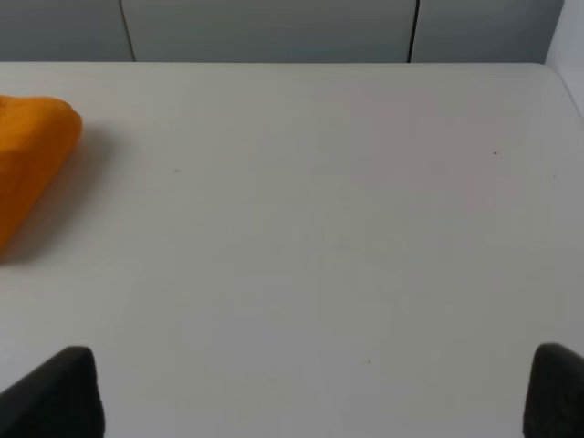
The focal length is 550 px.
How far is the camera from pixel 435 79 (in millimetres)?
648

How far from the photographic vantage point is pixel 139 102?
0.619 m

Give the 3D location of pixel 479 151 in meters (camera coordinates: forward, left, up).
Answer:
(0.556, -0.184, 0.068)

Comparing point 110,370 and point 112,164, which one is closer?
point 110,370

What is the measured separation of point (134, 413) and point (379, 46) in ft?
1.894

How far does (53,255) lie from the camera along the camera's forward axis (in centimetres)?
47.1

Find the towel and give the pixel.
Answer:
[33,169]

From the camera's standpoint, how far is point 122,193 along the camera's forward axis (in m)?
0.520

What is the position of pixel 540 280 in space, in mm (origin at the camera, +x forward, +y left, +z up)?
(448, -197, -48)

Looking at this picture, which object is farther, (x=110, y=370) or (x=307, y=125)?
(x=307, y=125)

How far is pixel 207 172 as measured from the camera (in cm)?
53.9

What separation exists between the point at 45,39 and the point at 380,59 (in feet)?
1.537

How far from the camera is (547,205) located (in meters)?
0.505

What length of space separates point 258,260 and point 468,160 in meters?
0.236

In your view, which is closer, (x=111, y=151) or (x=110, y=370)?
(x=110, y=370)

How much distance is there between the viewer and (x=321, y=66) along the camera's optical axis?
0.663 meters

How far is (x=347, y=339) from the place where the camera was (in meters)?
0.413

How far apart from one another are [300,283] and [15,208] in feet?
0.832
